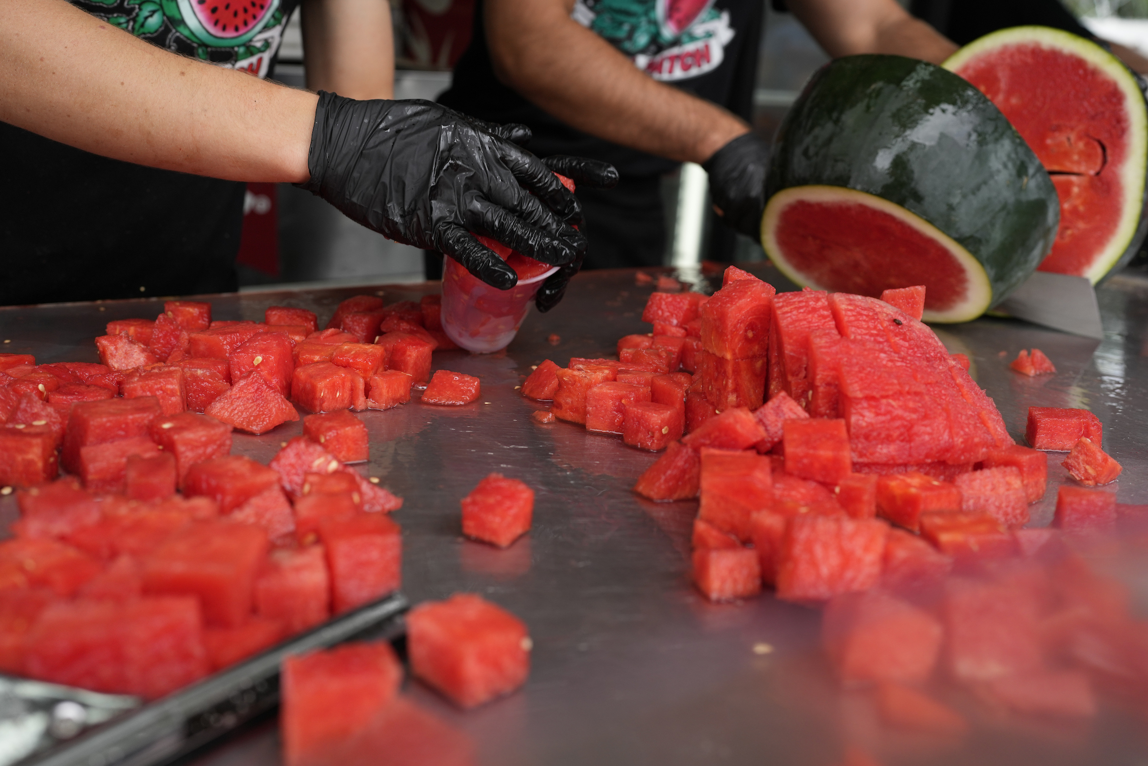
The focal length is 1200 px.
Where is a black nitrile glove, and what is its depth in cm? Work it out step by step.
Pixel: (441, 183)
Edge pixels: (313, 132), (583, 240)
Size in pixels = sqrt((583 - 313)**2 + (240 - 132)**2) = 291 px
Actual size ~ 20.8 cm
Depth = focal length * actual size / size in pixels = 1200 * 20.8 / 291 = 85.8 cm
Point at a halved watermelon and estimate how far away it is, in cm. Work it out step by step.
Pixel: (906, 188)
Edge pixels: (778, 140), (1051, 243)
Size in pixels = sqrt((1051 - 778)**2 + (243 - 140)**2) = 292 px
Actual size ~ 23.2 cm
Depth = focal length * actual size / size in pixels = 1200 * 23.2 / 292 = 95.3 cm
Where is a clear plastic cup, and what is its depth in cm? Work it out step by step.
Pixel: (483, 308)
Edge pixels: (442, 308), (528, 308)
Size in pixels = 528 - 442 = 86 px
Actual size ~ 6.4 cm
Depth = focal length * actual size / size in pixels = 1200 * 6.4 / 86 = 89.3 cm
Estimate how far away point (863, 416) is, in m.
0.687
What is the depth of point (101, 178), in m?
1.088
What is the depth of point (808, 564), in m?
0.592
